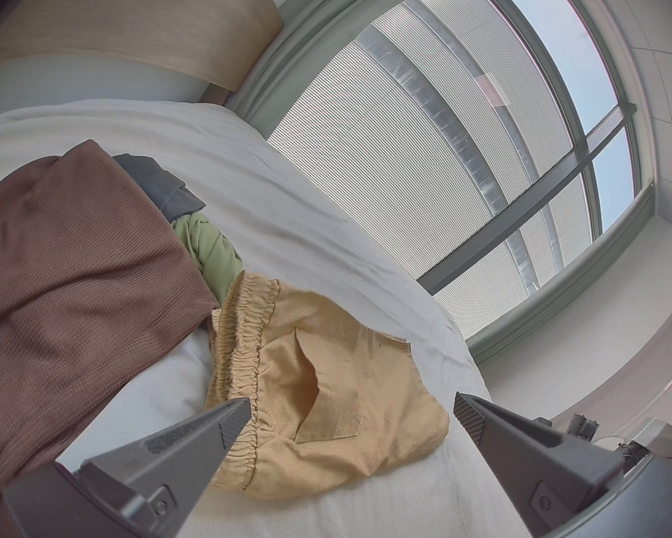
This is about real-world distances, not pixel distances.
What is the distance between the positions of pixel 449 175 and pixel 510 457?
139.4 cm

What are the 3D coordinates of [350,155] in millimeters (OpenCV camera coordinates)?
(73, -599, 1085)

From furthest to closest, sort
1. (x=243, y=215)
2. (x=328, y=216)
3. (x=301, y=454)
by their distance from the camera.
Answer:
1. (x=328, y=216)
2. (x=243, y=215)
3. (x=301, y=454)

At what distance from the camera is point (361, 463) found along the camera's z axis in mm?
187

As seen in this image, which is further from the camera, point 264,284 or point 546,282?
point 546,282

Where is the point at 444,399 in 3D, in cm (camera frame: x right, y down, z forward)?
(29.0, 34.7, 48.1)

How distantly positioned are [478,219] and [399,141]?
2.446ft

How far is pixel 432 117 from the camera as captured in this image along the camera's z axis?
97.7cm

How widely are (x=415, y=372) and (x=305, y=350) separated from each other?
37.7cm

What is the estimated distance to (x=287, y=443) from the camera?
0.140 meters

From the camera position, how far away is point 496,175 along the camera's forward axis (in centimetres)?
112.2

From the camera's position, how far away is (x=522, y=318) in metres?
1.394

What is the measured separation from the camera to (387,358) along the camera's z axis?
0.421 m

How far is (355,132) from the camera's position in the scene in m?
1.024

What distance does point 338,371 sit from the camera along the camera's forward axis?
0.239m

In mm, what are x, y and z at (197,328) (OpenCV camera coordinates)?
(-124, 51, 172)

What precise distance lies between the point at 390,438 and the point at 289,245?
0.384m

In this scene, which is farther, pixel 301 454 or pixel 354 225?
pixel 354 225

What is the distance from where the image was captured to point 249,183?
19.62 inches

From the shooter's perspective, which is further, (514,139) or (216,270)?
(514,139)

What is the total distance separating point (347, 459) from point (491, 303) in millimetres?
1804

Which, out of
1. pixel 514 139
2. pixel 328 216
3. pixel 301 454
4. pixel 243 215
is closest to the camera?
pixel 301 454

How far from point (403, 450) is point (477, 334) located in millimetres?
1754
